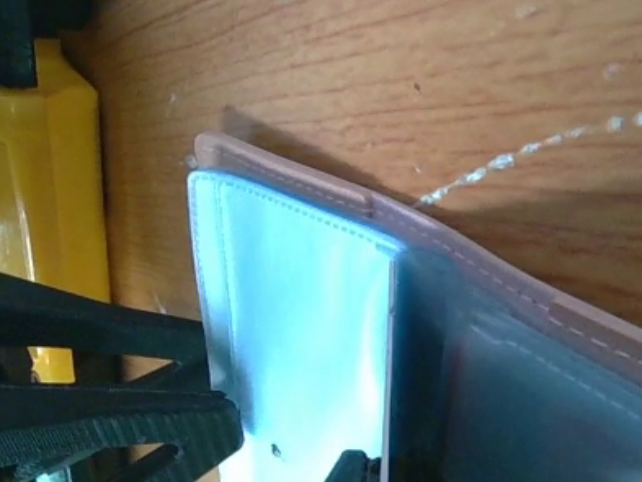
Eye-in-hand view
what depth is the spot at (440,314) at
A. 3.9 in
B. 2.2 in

A

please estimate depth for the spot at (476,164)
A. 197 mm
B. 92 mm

B

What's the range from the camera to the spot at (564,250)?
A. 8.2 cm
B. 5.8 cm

A

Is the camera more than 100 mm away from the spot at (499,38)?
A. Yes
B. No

B

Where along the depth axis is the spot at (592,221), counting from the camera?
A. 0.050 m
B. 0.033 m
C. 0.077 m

C

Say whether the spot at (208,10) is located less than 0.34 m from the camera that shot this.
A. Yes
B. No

A

